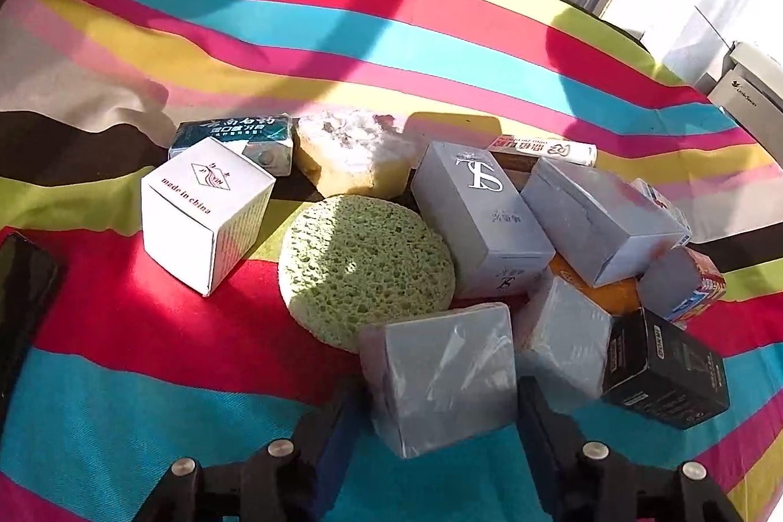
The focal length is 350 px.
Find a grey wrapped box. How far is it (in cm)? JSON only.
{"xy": [443, 375], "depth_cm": 10.1}
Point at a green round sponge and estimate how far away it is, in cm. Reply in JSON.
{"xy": [367, 267], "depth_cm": 13.9}
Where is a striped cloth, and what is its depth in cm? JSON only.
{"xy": [150, 392], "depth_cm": 9.0}
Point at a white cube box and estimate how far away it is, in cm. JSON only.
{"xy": [204, 210], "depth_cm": 9.3}
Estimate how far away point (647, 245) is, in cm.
14.8
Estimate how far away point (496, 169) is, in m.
0.180
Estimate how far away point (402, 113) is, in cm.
26.1
